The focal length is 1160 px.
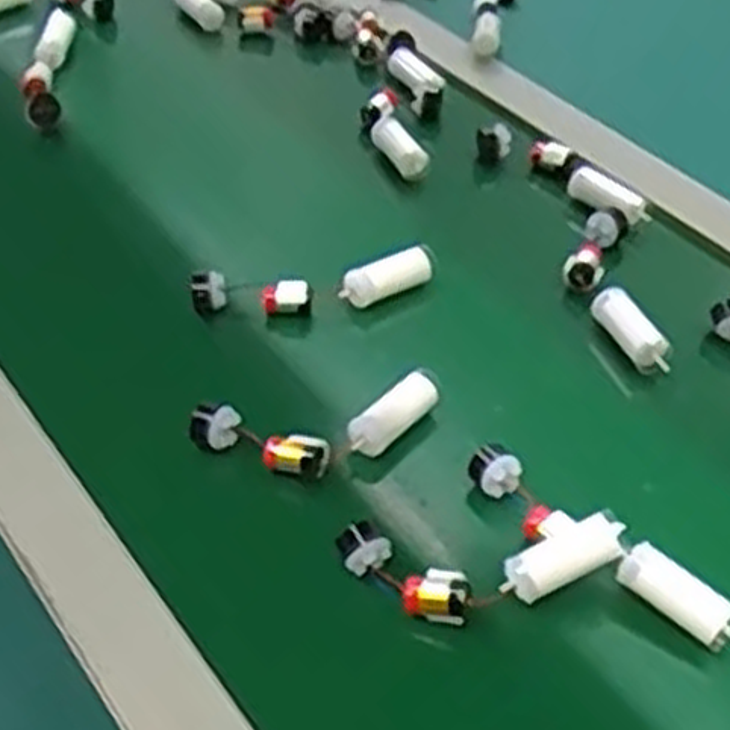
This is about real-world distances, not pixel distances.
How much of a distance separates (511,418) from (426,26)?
0.406 m

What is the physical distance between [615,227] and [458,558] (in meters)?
0.261

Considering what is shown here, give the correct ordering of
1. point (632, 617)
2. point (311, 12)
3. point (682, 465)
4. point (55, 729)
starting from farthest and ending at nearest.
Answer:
point (311, 12) → point (682, 465) → point (632, 617) → point (55, 729)

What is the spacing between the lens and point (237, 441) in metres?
0.574

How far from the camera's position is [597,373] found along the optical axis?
63.2 cm

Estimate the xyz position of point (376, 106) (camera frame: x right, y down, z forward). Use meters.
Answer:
(0.008, -0.177, 0.805)

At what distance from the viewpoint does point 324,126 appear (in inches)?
39.72

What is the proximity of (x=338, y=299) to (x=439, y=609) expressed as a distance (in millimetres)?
226

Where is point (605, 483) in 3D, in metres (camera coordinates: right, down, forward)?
(0.116, 0.057, 0.557)

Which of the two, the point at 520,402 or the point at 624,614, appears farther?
the point at 520,402

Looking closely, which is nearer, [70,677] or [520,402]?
[70,677]

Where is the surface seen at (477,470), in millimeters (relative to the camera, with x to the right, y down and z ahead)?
(53, 49, 542)

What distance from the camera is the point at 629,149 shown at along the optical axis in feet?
2.495

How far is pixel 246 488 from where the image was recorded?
0.577m

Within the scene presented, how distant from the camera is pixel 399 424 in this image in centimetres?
56.9

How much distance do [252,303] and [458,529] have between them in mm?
193

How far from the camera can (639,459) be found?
1.887 feet

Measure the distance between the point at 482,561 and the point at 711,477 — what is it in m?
0.124

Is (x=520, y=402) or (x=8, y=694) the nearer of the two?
(x=8, y=694)

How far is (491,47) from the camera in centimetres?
87.1

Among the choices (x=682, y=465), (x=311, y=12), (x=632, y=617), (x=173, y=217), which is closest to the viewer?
(x=632, y=617)

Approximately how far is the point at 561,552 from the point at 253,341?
237 mm

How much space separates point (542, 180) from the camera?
0.776 metres
